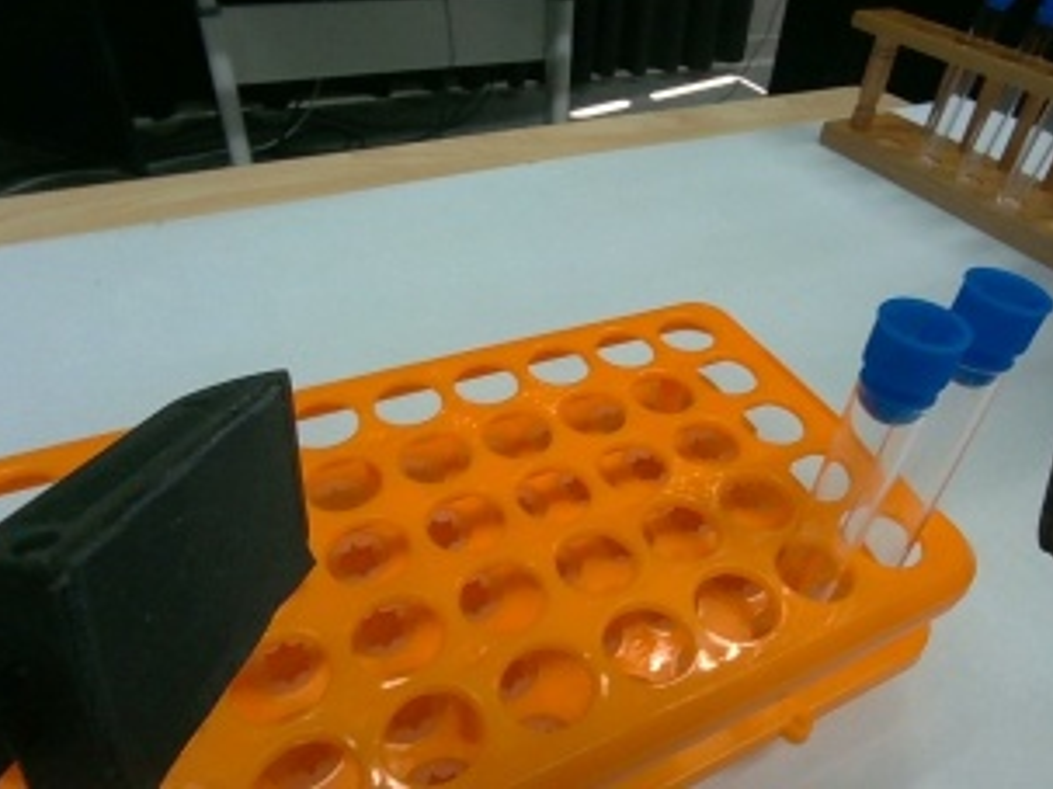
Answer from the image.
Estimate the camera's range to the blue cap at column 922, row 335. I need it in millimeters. It's about 130 mm away.
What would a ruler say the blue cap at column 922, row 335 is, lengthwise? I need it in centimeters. Estimated 2 cm.
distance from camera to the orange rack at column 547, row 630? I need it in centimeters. The depth is 15 cm.
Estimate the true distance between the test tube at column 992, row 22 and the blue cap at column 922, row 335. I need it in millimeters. Somewhere around 386 mm.
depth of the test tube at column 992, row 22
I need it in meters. Estimated at 0.42 m.
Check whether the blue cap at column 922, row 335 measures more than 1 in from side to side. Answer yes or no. no
